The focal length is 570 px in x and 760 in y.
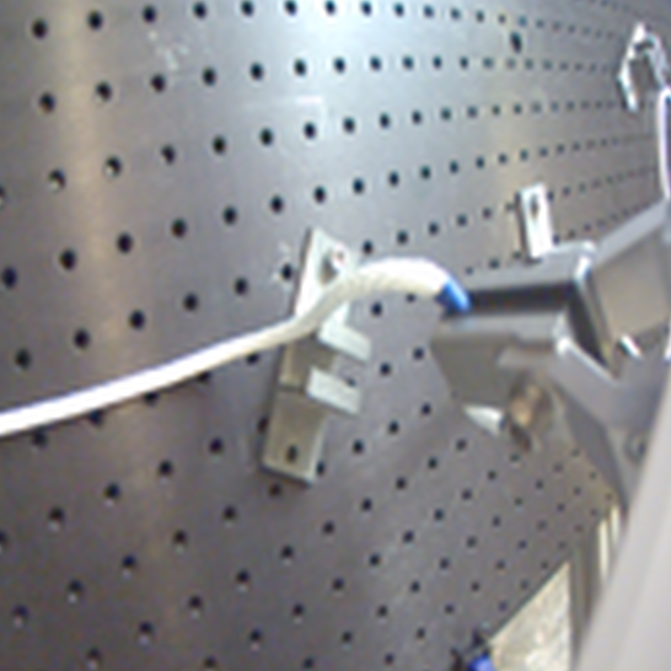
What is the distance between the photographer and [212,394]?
0.246m

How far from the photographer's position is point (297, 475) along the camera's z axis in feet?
0.877

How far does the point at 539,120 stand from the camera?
387mm

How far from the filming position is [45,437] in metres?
0.206

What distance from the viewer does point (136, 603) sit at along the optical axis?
0.737ft

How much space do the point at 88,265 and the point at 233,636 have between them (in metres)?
0.143

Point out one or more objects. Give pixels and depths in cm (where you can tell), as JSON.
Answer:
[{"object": "cable", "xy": [158, 378]}, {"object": "grey fixture", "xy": [319, 373], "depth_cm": 24.4}]

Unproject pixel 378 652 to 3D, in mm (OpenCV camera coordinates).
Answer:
(24, 134, 299)

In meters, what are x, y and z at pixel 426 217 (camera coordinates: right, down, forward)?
(0.052, -0.051, 0.320)

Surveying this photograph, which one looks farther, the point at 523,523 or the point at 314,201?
the point at 523,523

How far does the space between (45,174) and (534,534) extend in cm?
35.1

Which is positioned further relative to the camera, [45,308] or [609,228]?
[609,228]

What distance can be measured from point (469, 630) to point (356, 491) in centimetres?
12.4

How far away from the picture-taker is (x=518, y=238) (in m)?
0.368

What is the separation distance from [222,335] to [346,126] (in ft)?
0.369

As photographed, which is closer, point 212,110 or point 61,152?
point 61,152

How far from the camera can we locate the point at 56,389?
207 millimetres

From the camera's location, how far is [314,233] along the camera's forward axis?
0.271 m
